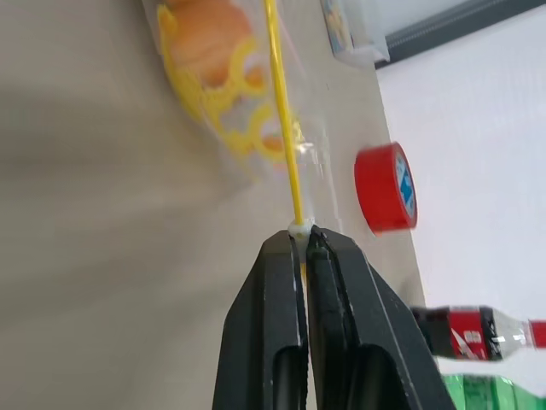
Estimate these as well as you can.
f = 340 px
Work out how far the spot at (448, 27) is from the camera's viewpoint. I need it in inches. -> Around 27.1 in.
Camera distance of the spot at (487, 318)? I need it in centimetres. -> Around 36.6 cm.
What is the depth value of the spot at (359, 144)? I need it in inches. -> Around 17.4 in.
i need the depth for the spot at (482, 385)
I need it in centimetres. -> Around 37.4 cm.
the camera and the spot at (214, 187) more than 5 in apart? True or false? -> True.
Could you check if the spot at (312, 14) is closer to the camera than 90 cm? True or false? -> True.
